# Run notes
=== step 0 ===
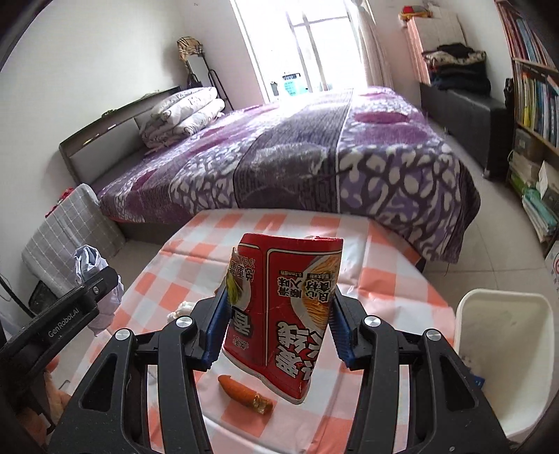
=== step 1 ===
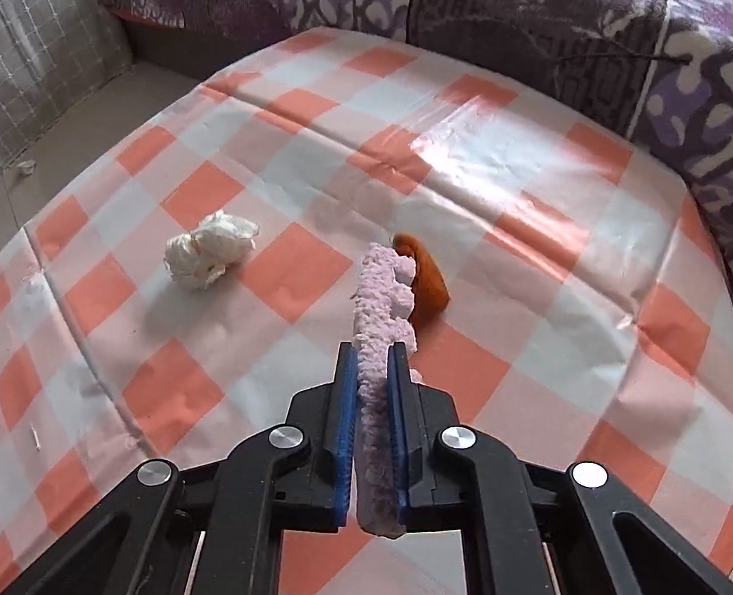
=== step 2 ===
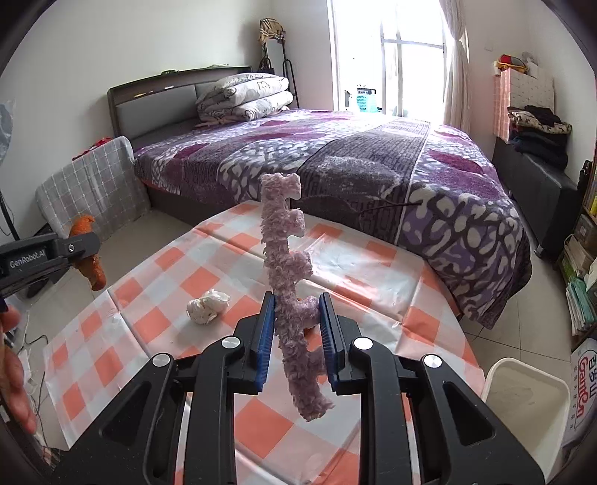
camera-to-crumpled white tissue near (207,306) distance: 287 millimetres
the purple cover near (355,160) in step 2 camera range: 526 millimetres
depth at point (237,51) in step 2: 1705 millimetres
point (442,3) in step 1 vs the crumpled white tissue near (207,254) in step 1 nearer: the crumpled white tissue near (207,254) in step 1
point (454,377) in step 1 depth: 219 millimetres
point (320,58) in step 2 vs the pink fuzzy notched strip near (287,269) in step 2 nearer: the pink fuzzy notched strip near (287,269) in step 2
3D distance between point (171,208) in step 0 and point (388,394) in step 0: 780 millimetres
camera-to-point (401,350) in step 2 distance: 241 millimetres
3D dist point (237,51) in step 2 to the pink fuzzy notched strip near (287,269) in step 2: 2629 millimetres
